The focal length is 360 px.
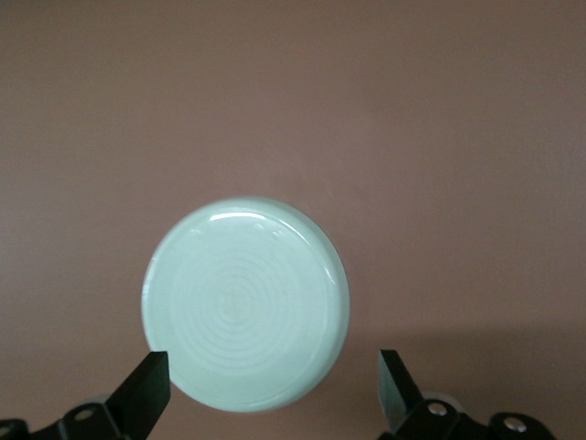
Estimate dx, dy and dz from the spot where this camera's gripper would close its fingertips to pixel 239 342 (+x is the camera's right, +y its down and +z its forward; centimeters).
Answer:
(-3.3, 2.9, 11.0)

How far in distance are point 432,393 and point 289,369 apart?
0.341ft

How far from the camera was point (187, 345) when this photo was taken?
296 millimetres

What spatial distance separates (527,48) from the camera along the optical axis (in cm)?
27.6

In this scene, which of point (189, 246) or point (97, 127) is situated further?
point (97, 127)

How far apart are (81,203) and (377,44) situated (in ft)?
1.021

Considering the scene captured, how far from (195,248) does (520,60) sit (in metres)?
0.298

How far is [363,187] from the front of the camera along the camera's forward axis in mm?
292

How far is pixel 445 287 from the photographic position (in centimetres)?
27.3

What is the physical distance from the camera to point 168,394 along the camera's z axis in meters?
0.150

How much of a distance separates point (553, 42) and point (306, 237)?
0.802 ft

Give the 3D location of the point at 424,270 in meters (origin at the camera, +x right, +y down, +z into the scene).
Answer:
(0.101, 0.037, 0.277)

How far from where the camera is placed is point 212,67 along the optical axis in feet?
1.083

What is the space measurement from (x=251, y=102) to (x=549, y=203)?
0.255m

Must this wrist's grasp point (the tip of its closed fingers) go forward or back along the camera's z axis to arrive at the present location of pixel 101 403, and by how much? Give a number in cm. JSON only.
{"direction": "back", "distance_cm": 5.3}

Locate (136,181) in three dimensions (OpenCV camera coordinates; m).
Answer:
(-0.150, -0.040, 0.334)

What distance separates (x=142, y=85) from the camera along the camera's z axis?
1.125 ft

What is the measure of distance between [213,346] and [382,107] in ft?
0.783

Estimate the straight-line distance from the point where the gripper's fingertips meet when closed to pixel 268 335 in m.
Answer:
0.107

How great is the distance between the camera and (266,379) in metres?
0.267

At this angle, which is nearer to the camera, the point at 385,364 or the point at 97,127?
the point at 385,364

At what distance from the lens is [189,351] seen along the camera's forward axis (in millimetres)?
295

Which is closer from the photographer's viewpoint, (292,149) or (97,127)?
(292,149)

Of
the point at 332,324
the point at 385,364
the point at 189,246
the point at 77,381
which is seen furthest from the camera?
the point at 77,381

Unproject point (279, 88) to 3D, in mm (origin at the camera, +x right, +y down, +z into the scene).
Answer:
(-14, -120, 315)

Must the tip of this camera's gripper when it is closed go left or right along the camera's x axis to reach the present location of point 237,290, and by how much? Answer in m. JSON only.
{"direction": "left", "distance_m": 0.035}

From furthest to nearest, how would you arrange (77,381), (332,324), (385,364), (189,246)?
(77,381), (189,246), (332,324), (385,364)
